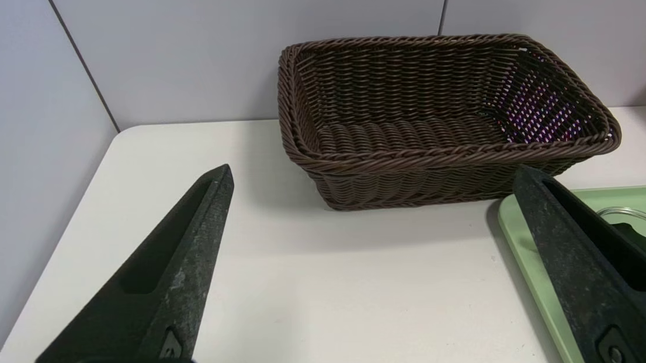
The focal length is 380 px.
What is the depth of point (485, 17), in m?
0.420
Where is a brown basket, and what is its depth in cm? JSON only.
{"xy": [419, 114], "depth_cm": 47.8}
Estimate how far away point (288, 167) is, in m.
0.434
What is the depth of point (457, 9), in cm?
41.1
